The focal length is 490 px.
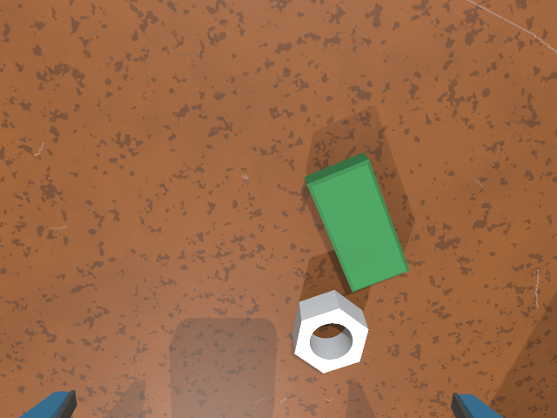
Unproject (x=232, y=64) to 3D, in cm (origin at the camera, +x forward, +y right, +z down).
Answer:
(20.3, -1.9, -6.0)

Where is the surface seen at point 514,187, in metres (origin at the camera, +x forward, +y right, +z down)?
(0.226, 0.109, -0.010)

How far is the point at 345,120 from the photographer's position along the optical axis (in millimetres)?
213

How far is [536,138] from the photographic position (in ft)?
0.71

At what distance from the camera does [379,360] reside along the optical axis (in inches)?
10.16

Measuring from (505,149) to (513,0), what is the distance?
0.06 m

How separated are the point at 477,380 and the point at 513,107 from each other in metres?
0.15

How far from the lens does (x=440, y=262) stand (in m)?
0.24

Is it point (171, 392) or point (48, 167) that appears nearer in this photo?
point (48, 167)

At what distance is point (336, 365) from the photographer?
23.8 centimetres

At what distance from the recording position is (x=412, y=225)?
0.23 metres

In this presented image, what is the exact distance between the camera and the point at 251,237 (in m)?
0.23

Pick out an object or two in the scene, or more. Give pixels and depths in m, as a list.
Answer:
- block [358,221]: 0.214 m
- nut [335,346]: 0.245 m

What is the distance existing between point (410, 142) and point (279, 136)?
0.190ft

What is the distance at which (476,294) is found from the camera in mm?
246

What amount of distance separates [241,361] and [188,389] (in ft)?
0.11

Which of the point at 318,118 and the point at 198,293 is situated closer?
the point at 318,118

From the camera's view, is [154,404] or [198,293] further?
[154,404]
